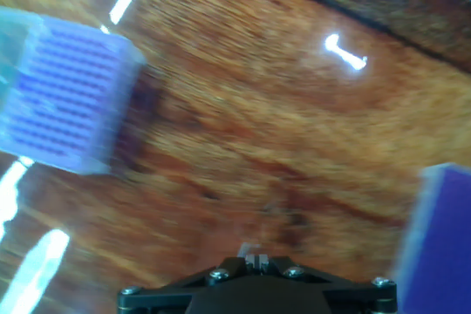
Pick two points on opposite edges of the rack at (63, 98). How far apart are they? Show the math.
Physical size ~ 12.0 cm
Edge pixels: (29, 157), (67, 22)
Size in the image = sqrt((67 - 29)**2 + (157 - 22)**2) = 140 px
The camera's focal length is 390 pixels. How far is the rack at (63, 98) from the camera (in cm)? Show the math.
Depth = focal length * physical size / size in the image = 390 * 12.0 / 140 = 33.4 cm
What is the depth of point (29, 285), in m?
0.369
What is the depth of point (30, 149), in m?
0.332
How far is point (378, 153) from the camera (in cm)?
36.3
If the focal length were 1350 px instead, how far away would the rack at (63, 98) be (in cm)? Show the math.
Depth = focal length * physical size / size in the image = 1350 * 12.0 / 140 = 115.7 cm
